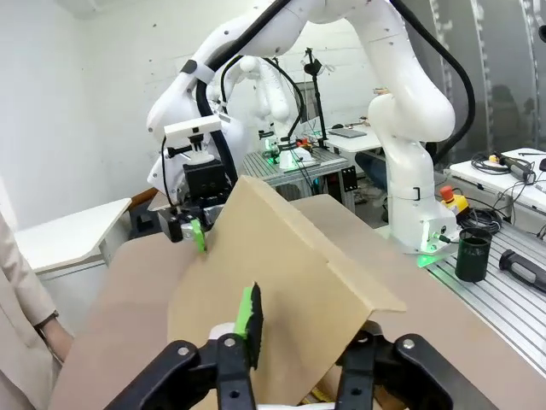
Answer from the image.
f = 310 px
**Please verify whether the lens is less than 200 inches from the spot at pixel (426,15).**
Yes.

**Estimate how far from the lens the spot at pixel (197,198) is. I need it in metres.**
Roughly 0.390 metres.

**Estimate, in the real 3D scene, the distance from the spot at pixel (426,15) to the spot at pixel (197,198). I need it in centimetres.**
Roughly 351.7 centimetres.

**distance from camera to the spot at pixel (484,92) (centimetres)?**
Roughly 232.1 centimetres.

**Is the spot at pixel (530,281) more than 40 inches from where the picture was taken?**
No.

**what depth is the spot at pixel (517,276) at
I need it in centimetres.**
Roughly 53.2 centimetres.

